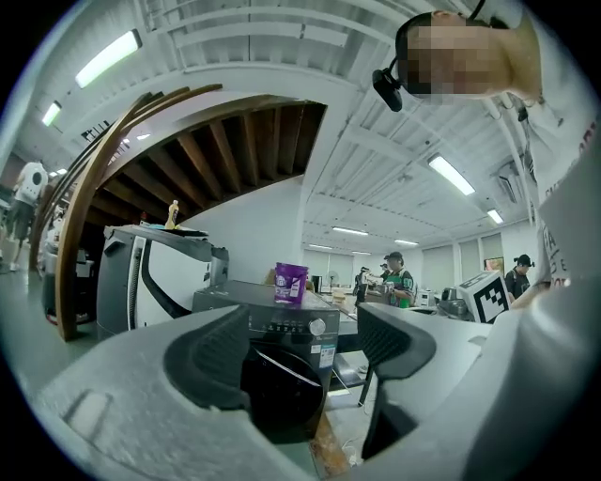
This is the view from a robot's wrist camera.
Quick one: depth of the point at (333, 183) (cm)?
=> Roughly 256.6 cm from the viewpoint.
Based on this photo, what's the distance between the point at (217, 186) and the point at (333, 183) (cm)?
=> approx 197.4 cm
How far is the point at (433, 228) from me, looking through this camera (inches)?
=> 140.3 in.
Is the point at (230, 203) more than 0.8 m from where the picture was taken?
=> Yes.
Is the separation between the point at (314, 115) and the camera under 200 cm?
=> Yes.
